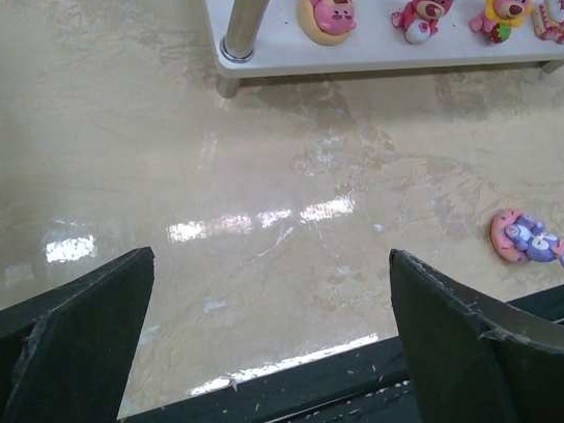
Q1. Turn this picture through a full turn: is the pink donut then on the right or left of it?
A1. Right.

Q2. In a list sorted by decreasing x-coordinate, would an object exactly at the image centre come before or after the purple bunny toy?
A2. After.

